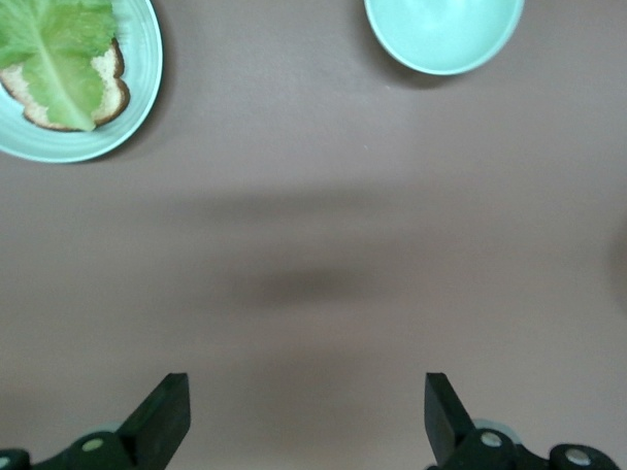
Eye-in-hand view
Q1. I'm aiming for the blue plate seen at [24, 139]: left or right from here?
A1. Left

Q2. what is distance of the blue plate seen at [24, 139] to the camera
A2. 35.9 centimetres

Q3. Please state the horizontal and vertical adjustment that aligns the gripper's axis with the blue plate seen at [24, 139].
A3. 27.0 centimetres left, 12.8 centimetres up

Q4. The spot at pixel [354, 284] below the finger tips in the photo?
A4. No

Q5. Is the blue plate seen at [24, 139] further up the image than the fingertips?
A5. Yes

